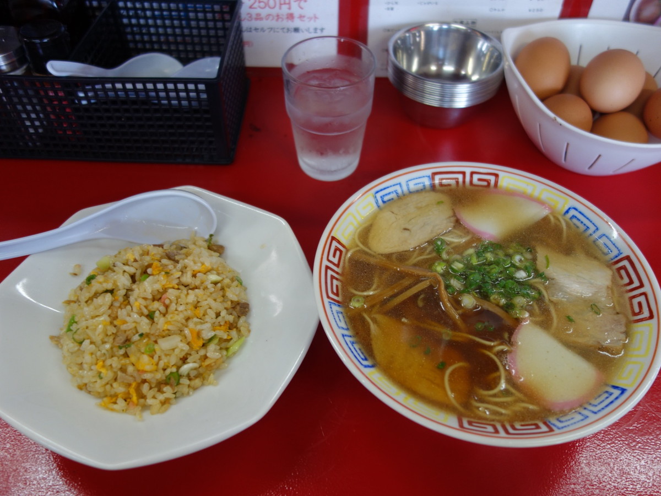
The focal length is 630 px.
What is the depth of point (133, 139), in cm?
50.6
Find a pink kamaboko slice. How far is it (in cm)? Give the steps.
Location: (551, 370)
Endpoints: (511, 339), (589, 399)
Span in the image = sqrt((589 - 511)**2 + (399 - 339)**2) = 98 px
Real span ~ 5.8 cm
Depth = focal length * real span / span in the image = 630 * 5.8 / 98 = 37.3 cm
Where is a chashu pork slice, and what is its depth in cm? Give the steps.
Location: (583, 301)
Endpoints: (542, 247), (615, 354)
Span in the image = sqrt((615 - 542)**2 + (354 - 247)**2) = 130 px
Real span ~ 8.2 cm
Depth = focal length * real span / span in the image = 630 * 8.2 / 130 = 39.7 cm
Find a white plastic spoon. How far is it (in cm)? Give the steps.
Location: (122, 70)
Endpoints: (48, 70), (183, 66)
Span in the image = sqrt((183 - 48)**2 + (70 - 66)**2) = 135 px
Real span ~ 11.4 cm
Depth = focal length * real span / span in the image = 630 * 11.4 / 135 = 53.2 cm
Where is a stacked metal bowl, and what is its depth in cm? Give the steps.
Location: (443, 71)
Endpoints: (388, 70), (502, 73)
Span in the image = sqrt((502 - 388)**2 + (73 - 70)**2) = 114 px
Real span ~ 10.0 cm
Depth = focal length * real span / span in the image = 630 * 10.0 / 114 = 55.3 cm
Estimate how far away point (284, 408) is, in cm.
39.0
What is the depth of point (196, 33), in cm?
55.8
